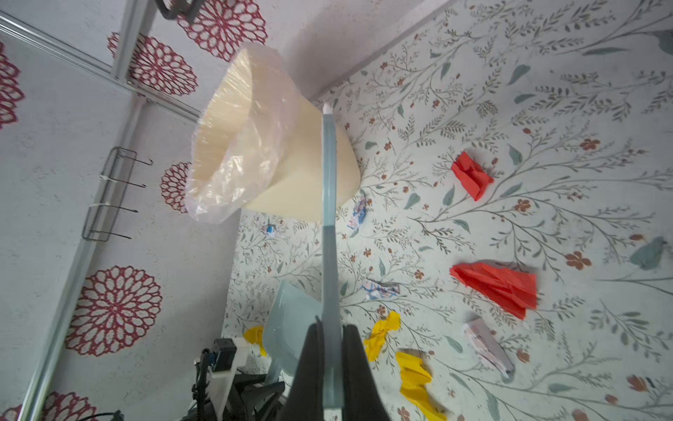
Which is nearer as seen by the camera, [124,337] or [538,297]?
[538,297]

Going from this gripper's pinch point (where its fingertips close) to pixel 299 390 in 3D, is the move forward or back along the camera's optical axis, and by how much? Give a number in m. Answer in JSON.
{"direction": "back", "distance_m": 0.031}

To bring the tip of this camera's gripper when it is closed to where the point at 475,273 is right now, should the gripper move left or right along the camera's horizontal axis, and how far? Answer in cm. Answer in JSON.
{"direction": "right", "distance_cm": 18.6}

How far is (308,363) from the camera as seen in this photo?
0.07 metres

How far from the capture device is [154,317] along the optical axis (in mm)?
693

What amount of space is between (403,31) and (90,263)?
37.34 inches

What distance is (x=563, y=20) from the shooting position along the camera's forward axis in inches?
12.52

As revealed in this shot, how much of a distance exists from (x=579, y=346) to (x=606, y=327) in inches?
1.17

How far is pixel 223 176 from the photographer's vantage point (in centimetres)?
31.4

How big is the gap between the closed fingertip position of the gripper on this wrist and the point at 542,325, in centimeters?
29.9

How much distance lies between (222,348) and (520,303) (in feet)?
1.28

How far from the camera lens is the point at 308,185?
41.4cm

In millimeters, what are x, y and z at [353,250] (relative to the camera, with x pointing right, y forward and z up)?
(38, 472, -84)

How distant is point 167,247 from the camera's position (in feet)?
2.43

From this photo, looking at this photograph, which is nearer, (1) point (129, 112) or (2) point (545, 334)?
(2) point (545, 334)

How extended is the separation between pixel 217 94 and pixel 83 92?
0.51 m

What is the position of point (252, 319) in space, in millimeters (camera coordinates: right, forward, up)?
(-226, 654, -297)

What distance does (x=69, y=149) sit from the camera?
0.61 meters

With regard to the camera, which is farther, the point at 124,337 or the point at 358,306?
the point at 124,337

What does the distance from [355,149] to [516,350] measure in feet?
1.36

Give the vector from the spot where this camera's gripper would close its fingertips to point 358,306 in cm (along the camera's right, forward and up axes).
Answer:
(4.6, 33.8, -12.3)

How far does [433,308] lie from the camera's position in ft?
1.13

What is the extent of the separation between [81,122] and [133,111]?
12.2 cm

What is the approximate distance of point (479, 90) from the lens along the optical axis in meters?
0.37

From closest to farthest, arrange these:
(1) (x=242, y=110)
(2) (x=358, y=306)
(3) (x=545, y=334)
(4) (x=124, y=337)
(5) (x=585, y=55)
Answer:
(3) (x=545, y=334) → (5) (x=585, y=55) → (2) (x=358, y=306) → (1) (x=242, y=110) → (4) (x=124, y=337)

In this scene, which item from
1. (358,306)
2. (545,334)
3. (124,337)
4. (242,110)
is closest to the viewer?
(545,334)

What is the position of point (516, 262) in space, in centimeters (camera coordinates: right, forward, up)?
(22.6, 29.2, -6.6)
